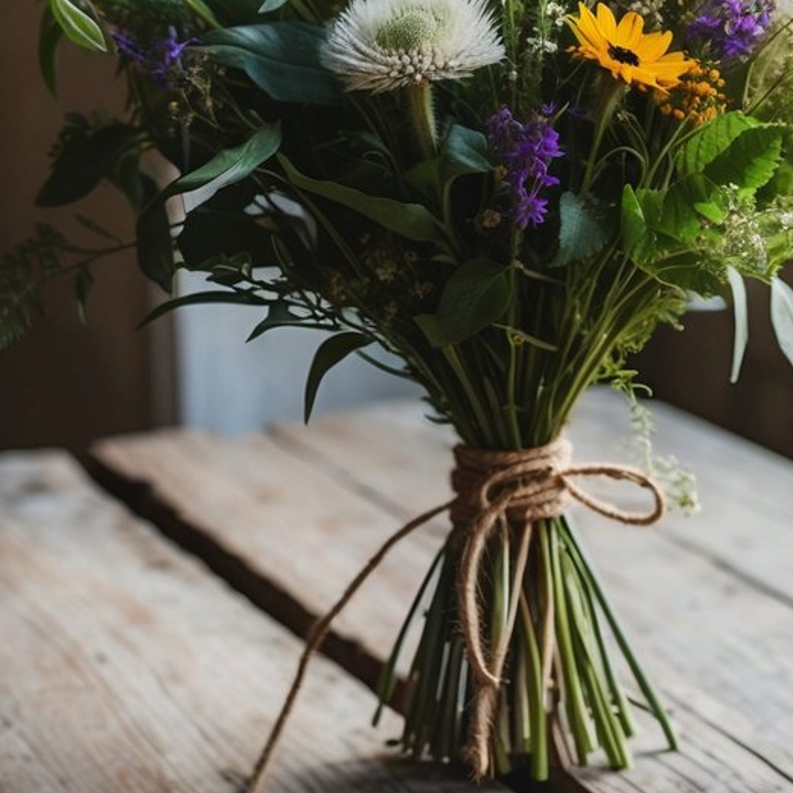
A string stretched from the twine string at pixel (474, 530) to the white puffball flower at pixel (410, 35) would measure 190 mm.
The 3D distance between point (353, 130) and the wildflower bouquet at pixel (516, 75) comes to 59 mm.
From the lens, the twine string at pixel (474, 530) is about 1049 mm away.
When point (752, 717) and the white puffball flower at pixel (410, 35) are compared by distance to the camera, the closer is the white puffball flower at pixel (410, 35).
